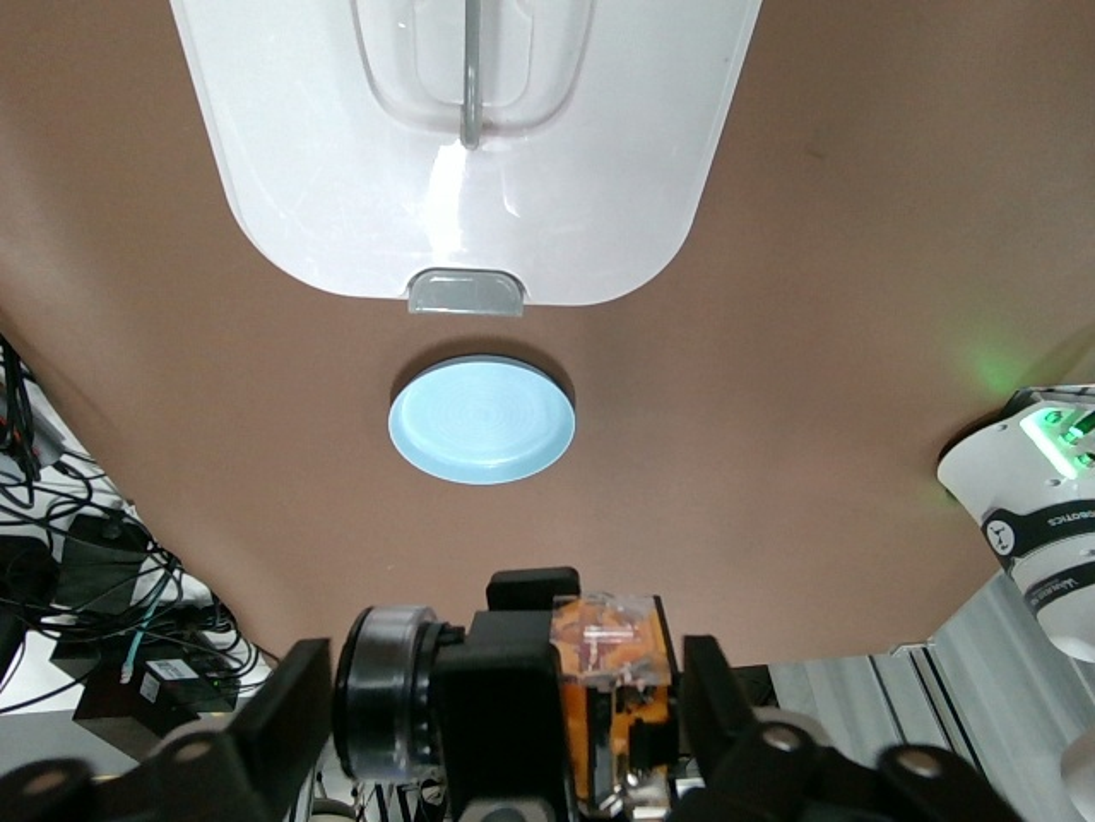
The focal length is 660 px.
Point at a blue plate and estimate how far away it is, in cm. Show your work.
Position in the image: (481, 420)
Opposite edges: (389, 420), (574, 420)
Size in pixels = 574 - 389 = 185 px
True size ≈ 18.5 cm
Depth = focal length * true size / size in pixels = 660 * 18.5 / 185 = 66.0 cm
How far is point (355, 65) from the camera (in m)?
0.281
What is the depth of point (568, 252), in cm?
35.6
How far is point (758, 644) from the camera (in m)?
1.213
